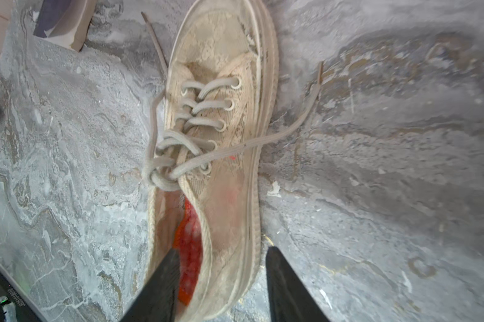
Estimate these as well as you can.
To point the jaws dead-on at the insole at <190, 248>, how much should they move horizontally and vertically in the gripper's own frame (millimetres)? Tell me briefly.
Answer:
You'd move 24 millimetres left and 35 millimetres down.
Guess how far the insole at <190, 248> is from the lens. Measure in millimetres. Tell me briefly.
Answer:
Depth: 141 millimetres.
